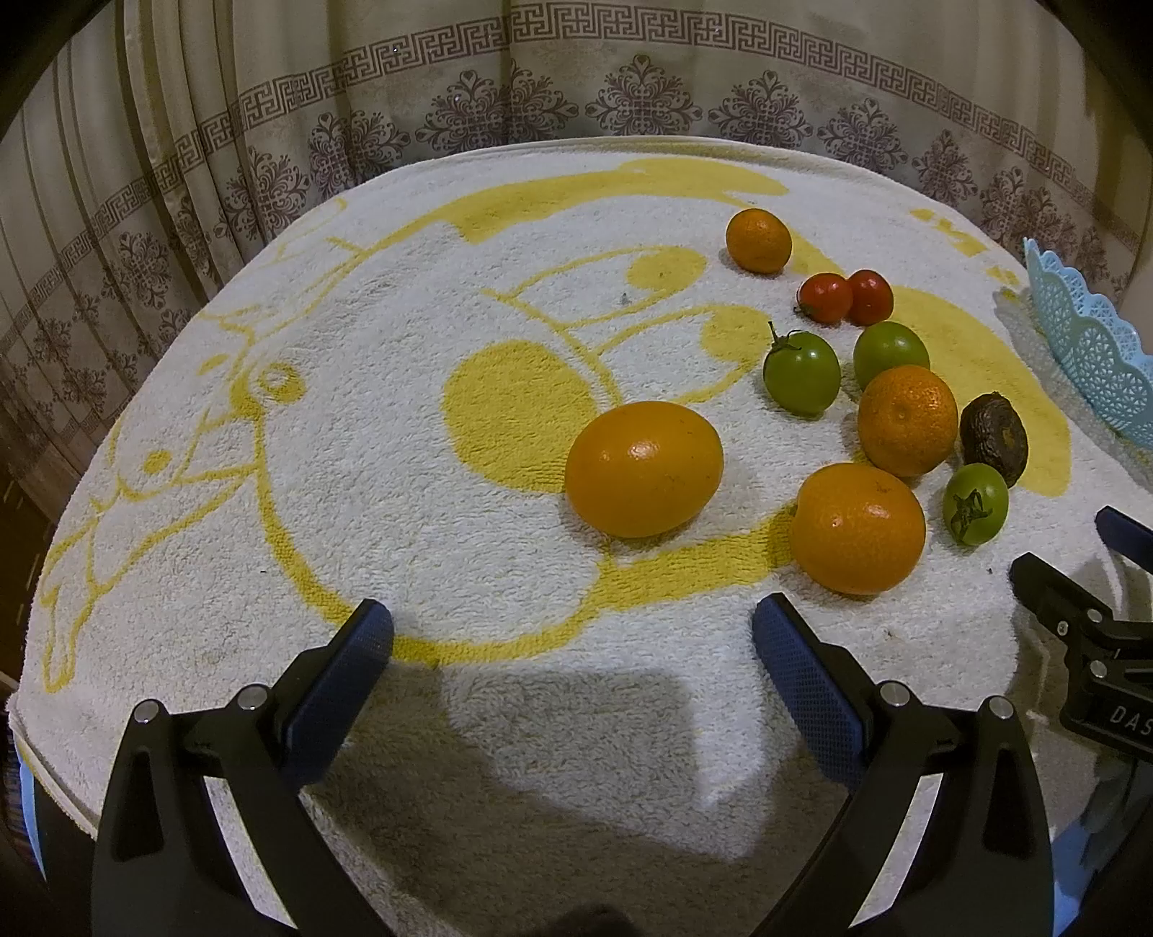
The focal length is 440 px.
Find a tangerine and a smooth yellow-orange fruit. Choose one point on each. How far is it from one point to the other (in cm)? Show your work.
Tangerine: pixel (906, 414), depth ≈ 11.2 cm
Smooth yellow-orange fruit: pixel (642, 470), depth ≈ 10.6 cm
Difference in the image plane ≈ 9.3 cm
Depth difference = 11.2 − 10.6 = 0.6 cm
Distance = √(difference in the image plane² + depth difference²) = √(9.3² + 0.6²) = 9.3 cm
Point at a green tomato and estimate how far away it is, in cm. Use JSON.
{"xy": [886, 346], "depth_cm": 13.3}
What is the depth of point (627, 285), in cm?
20.5
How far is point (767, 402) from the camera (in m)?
0.153
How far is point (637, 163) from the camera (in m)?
0.337
